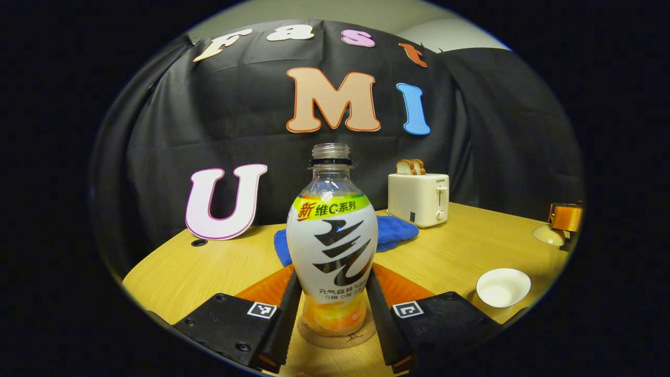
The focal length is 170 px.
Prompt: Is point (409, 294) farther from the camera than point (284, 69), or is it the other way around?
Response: point (284, 69)

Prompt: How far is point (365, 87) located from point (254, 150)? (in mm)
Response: 473 mm

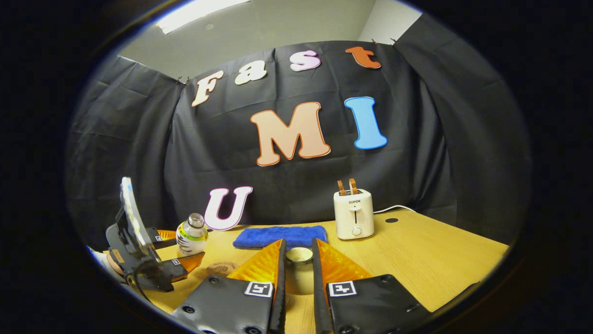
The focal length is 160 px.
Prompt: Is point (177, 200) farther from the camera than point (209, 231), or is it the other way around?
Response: point (177, 200)

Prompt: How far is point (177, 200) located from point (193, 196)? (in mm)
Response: 213 mm

